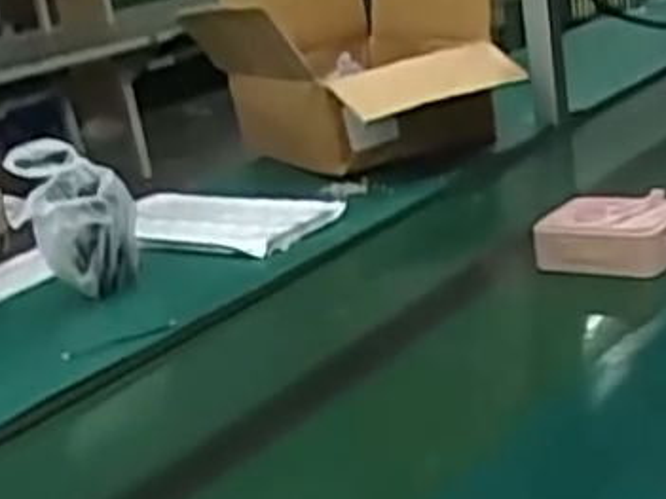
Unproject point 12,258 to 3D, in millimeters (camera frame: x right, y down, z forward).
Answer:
(-388, 12, 1410)

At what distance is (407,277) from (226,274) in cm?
20.6

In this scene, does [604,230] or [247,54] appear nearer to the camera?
[604,230]

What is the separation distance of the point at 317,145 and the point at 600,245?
616mm

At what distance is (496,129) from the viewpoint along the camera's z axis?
5.147ft

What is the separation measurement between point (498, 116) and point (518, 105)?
0.031m

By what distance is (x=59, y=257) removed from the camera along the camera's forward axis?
3.928ft

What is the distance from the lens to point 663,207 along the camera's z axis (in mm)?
1057

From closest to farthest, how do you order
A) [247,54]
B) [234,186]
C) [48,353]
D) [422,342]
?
1. [422,342]
2. [48,353]
3. [234,186]
4. [247,54]

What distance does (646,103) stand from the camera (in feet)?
6.043

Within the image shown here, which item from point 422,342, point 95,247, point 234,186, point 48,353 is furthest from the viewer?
point 234,186

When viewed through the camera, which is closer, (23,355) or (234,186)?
(23,355)

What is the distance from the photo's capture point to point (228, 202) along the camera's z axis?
56.85 inches

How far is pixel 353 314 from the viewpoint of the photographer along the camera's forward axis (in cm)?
132.7

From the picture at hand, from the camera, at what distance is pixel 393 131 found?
150.9 cm

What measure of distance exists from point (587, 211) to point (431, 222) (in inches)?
10.39

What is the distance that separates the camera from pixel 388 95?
4.776 ft

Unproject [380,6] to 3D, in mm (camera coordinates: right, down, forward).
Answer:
(77, -390, 1879)

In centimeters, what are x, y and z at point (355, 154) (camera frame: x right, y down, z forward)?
(3.1, -12.7, 155.6)

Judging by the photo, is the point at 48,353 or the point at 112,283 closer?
the point at 48,353

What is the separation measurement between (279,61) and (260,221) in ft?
0.986

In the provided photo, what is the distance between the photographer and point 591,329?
95.4 centimetres

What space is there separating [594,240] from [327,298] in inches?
14.09
